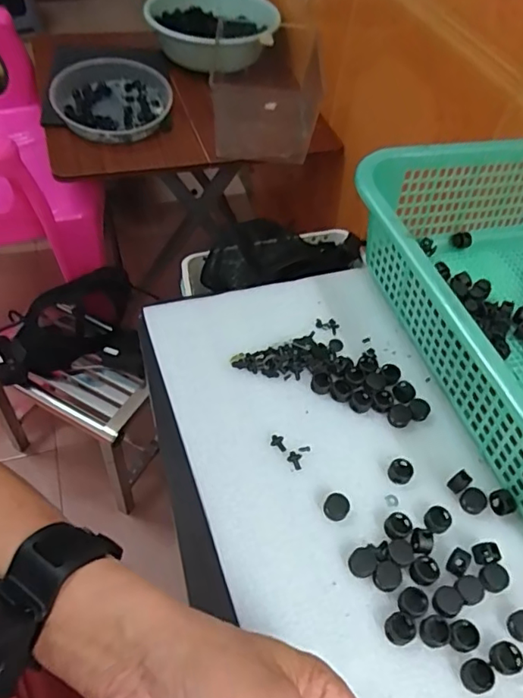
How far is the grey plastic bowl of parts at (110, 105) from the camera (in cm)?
106.3
